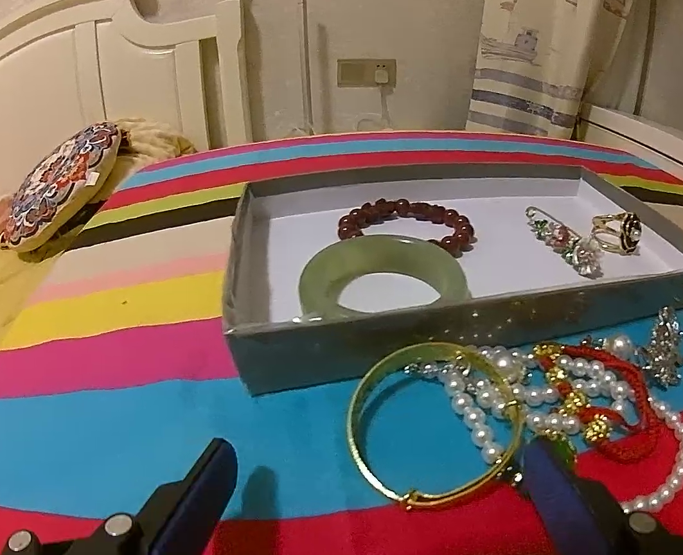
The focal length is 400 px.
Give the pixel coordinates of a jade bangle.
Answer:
(383, 275)

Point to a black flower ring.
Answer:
[620, 233]

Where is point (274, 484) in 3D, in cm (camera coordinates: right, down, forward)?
(-2.4, 6.8, 11.8)

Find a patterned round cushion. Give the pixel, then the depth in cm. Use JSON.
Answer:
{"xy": [62, 191], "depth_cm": 67.1}

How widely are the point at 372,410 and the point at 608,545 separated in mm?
100

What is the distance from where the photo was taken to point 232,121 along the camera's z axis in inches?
42.33

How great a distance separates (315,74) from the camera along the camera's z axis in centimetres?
107.4

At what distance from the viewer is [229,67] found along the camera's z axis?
0.977 m

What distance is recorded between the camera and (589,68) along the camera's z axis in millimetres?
603

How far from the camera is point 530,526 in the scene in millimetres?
95

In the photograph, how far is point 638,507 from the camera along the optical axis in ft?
0.283

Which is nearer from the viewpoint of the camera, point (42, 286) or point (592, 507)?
point (592, 507)

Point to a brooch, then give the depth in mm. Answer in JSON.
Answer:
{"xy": [566, 243], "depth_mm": 222}

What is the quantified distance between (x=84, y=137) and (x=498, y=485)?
102.9 centimetres

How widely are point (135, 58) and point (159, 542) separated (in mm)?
1250

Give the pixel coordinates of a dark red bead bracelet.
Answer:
[408,220]

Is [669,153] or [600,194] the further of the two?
[669,153]

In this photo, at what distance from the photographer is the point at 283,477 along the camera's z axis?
120 millimetres

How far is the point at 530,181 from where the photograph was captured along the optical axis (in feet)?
1.005

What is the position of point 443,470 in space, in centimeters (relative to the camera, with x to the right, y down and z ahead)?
(3.3, 6.4, 11.7)

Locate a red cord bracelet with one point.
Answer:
(614, 429)

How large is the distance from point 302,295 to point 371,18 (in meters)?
1.131

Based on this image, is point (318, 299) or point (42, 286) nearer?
point (318, 299)
